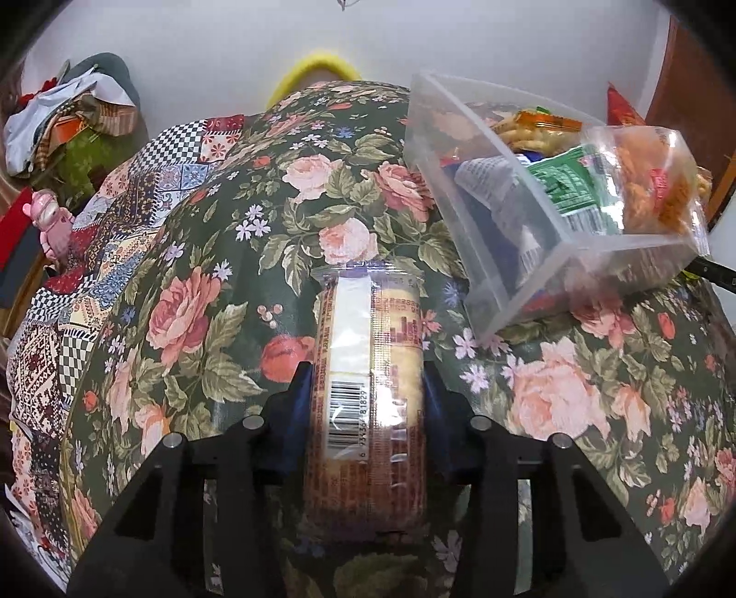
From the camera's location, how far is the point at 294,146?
0.664 ft

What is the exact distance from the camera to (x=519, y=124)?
118mm

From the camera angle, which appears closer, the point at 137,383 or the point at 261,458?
the point at 261,458

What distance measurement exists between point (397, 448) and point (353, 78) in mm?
1333

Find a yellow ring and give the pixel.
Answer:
[316,63]

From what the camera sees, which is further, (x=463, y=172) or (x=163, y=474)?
(x=463, y=172)

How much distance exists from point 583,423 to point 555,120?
164 millimetres

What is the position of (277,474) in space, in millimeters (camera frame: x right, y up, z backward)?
(-24, -46, -60)

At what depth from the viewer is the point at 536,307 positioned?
115mm

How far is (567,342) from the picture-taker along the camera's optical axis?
0.122m

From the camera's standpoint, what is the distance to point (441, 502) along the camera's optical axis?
0.087 m

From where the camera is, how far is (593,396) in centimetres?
10.3

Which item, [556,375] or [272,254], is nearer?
[556,375]

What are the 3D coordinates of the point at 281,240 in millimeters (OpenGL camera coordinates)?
(-51, 33, -156)

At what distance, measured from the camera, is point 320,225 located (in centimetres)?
16.3

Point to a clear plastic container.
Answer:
[460, 193]

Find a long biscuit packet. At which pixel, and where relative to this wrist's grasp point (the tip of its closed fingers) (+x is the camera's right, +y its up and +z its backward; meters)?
(368, 331), offset (0.000, 0.022, 0.023)

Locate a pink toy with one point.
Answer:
(50, 221)

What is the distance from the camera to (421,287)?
0.486ft

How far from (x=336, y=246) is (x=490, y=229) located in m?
0.084

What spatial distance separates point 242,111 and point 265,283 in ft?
4.274

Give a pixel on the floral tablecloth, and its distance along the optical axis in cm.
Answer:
[207, 285], 13.8 cm
